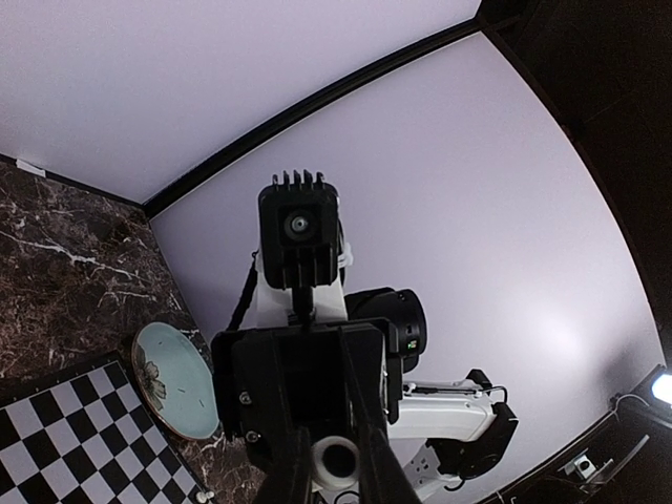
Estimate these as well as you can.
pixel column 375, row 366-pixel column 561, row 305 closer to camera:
Pixel column 375, row 366.
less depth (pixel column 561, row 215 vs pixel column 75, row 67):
Pixel column 75, row 67.
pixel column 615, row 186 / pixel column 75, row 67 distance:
277.4 cm.
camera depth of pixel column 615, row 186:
188.5 cm.
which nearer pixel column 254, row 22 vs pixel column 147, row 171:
Pixel column 254, row 22.
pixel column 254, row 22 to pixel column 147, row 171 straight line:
38.2 cm.
